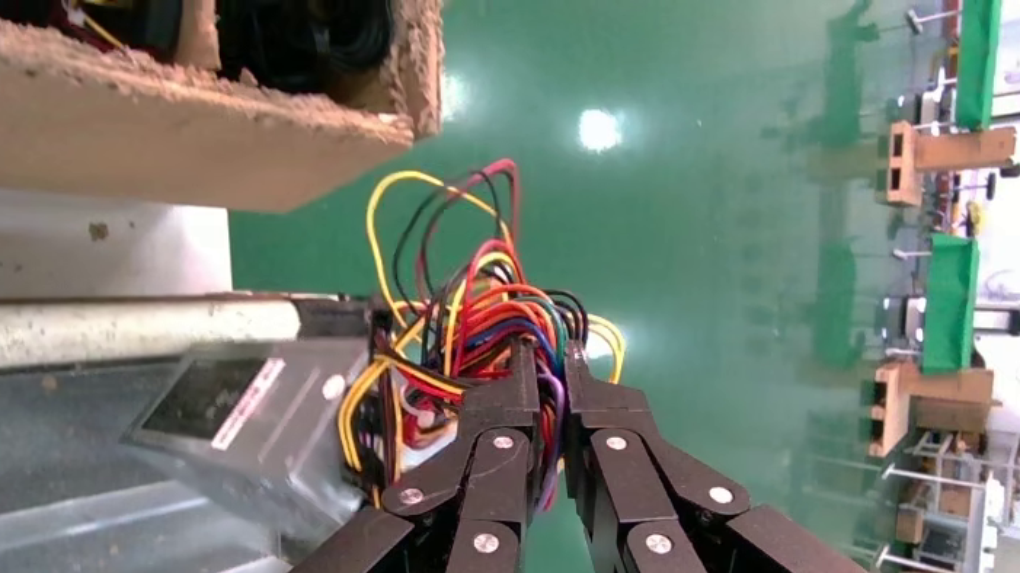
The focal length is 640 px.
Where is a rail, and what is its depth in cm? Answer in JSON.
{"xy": [74, 335], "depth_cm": 29.8}
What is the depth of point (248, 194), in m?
0.349
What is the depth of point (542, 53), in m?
1.960
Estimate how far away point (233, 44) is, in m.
0.302
